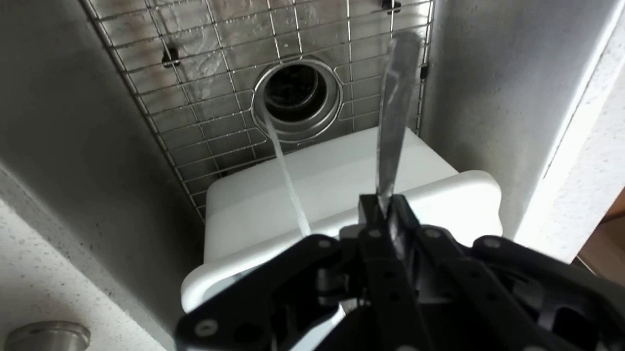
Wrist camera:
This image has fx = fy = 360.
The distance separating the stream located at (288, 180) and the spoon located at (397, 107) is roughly 0.30 m.
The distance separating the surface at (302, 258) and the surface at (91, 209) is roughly 0.24 m.
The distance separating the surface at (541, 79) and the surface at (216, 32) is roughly 0.32 m.
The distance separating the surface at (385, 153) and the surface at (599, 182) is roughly 0.33 m.
